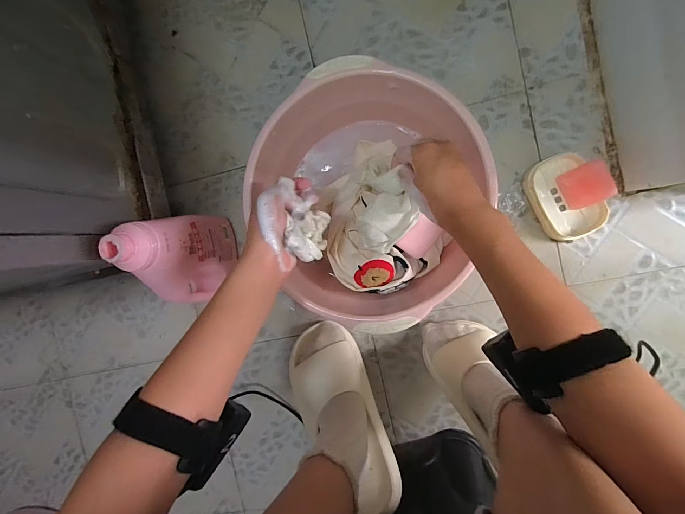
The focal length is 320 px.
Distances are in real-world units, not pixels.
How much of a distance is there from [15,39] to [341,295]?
1.520 ft

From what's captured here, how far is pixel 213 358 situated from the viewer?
266mm

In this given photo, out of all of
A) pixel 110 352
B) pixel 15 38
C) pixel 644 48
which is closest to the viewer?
pixel 15 38

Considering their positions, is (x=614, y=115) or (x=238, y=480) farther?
(x=238, y=480)

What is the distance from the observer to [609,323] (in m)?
0.489

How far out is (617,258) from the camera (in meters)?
0.481

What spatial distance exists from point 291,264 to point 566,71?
491 millimetres

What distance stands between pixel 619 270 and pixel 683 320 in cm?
11.8

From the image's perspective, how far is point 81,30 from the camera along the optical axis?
1.404ft

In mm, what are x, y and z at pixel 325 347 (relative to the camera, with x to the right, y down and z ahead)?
(-25, 138, 492)

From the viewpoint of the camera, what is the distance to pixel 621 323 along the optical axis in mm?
487

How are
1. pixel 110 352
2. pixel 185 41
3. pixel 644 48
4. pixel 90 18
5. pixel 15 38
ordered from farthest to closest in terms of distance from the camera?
pixel 110 352, pixel 185 41, pixel 90 18, pixel 644 48, pixel 15 38

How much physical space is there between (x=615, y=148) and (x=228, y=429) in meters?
0.612

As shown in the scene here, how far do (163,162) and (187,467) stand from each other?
491 millimetres

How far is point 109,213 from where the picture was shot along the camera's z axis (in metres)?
0.444

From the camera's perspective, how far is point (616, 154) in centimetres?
46.7

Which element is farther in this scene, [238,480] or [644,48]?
[238,480]

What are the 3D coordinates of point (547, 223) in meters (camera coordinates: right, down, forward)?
(0.299, -0.049, 0.472)

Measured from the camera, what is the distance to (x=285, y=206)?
34.6cm

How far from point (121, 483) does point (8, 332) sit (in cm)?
67.0

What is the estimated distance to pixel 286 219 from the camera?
0.340 metres

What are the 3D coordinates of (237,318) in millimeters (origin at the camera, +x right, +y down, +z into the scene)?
(-93, 54, 284)
